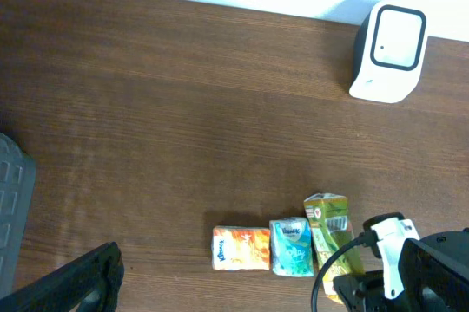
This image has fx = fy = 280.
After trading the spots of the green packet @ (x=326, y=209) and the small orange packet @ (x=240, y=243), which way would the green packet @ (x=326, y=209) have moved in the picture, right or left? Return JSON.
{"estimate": "left"}
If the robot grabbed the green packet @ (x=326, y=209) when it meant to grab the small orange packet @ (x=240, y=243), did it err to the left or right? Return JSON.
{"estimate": "right"}
